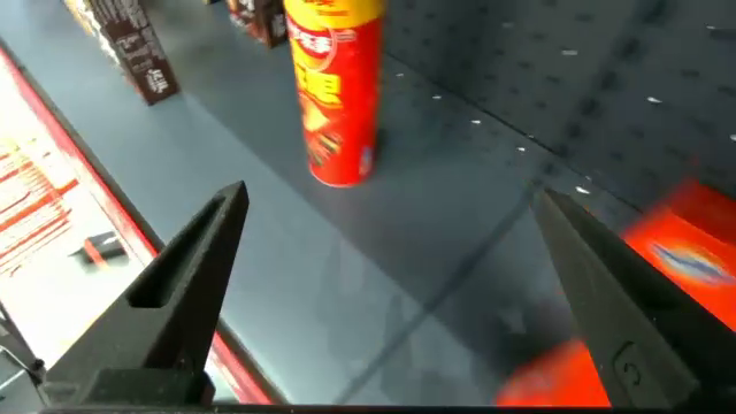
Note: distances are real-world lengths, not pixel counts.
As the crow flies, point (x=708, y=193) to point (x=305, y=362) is thirty-two centimetres.
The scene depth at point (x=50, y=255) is one hundred twenty-seven centimetres.
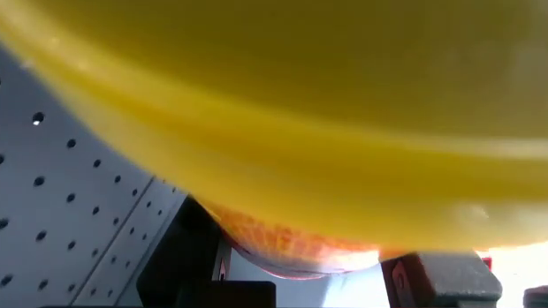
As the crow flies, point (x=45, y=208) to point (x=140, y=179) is seven centimetres.
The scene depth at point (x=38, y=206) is fifteen centimetres.
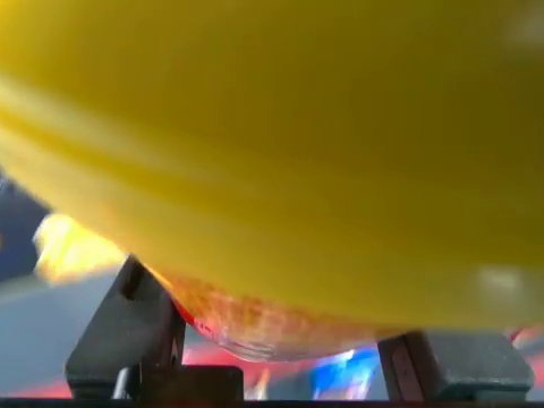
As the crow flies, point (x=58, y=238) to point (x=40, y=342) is eight centimetres.
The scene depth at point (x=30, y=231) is twenty-seven centimetres.
